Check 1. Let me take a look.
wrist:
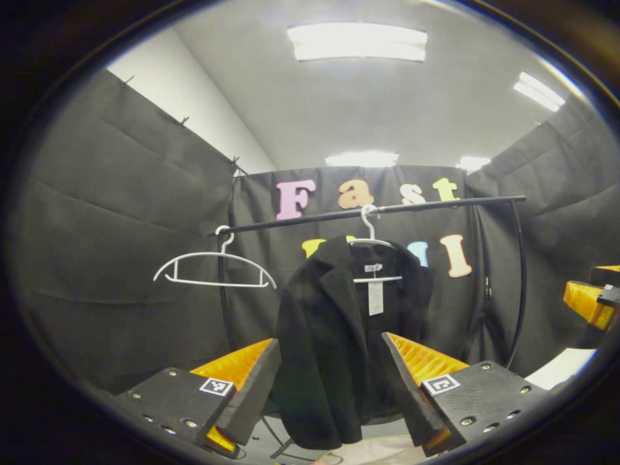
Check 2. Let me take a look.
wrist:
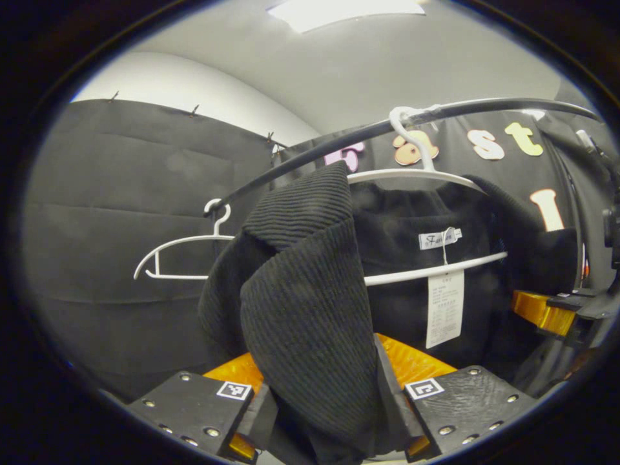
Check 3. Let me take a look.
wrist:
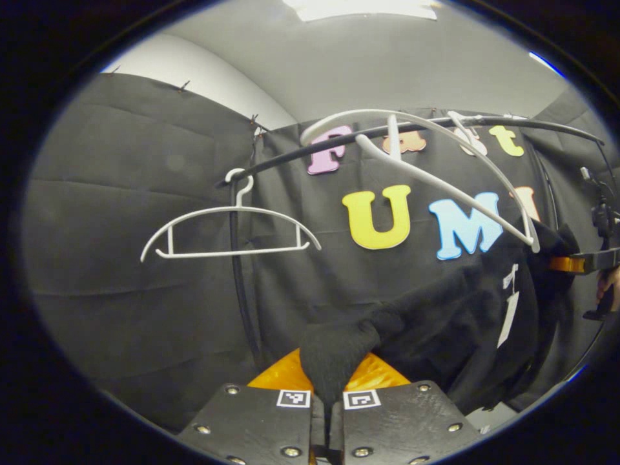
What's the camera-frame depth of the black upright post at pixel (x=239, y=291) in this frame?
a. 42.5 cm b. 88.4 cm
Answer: a.
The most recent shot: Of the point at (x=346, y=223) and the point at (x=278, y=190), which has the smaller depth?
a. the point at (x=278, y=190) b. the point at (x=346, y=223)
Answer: b.
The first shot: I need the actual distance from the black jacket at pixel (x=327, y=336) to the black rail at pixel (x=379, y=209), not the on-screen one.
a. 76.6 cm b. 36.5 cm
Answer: b.
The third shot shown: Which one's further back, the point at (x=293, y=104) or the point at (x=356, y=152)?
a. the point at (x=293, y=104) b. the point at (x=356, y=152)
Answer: a.
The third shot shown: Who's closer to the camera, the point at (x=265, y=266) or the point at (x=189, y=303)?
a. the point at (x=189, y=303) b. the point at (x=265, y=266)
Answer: a.
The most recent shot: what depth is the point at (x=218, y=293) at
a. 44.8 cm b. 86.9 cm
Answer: b.
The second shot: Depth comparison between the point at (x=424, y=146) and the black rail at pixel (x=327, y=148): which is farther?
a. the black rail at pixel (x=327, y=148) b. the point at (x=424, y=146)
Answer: a.
